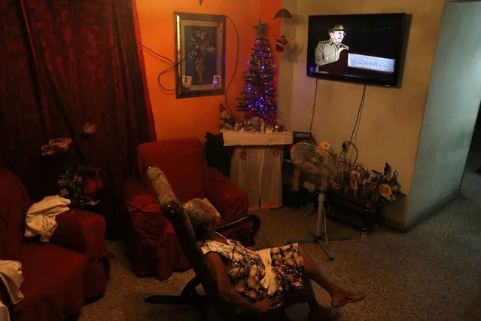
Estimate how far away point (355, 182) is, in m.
3.646
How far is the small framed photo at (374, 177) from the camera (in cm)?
363.3
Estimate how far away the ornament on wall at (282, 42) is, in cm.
377.5
